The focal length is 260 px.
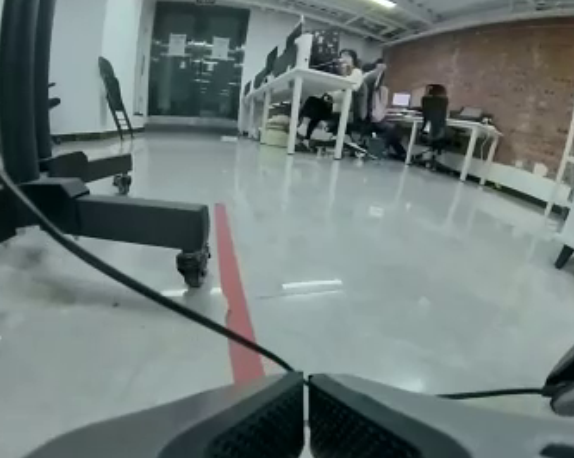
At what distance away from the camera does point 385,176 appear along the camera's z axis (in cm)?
184.2

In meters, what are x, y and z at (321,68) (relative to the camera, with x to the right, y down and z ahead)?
(0.293, -1.475, 2.186)

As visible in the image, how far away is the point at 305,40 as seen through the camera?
202.9 centimetres

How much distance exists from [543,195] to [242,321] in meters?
3.85

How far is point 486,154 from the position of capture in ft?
10.22

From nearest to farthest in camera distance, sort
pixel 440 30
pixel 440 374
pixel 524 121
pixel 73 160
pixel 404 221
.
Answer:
pixel 440 374 < pixel 73 160 < pixel 404 221 < pixel 524 121 < pixel 440 30

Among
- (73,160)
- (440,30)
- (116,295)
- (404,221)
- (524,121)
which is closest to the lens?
(116,295)

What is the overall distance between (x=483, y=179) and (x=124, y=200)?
13.577 feet

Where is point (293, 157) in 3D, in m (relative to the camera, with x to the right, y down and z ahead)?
(0.053, -0.594, 2.135)

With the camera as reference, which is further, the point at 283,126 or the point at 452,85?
the point at 452,85

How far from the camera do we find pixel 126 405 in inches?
6.89

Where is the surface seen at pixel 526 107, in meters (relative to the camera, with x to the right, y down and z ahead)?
(3.086, -1.681, 2.498)

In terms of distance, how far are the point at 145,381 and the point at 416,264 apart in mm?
492

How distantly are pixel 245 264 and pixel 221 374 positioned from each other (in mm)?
216

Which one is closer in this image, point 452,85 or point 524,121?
point 524,121

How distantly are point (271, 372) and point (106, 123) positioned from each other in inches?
137.12

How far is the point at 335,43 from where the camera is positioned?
203.4 centimetres

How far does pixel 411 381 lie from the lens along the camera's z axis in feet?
0.74

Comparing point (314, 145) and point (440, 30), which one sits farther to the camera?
point (440, 30)

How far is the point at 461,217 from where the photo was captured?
0.96m

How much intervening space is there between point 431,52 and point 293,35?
129.42 inches

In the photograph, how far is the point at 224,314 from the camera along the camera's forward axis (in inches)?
11.97

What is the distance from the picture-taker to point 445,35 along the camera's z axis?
3614 mm
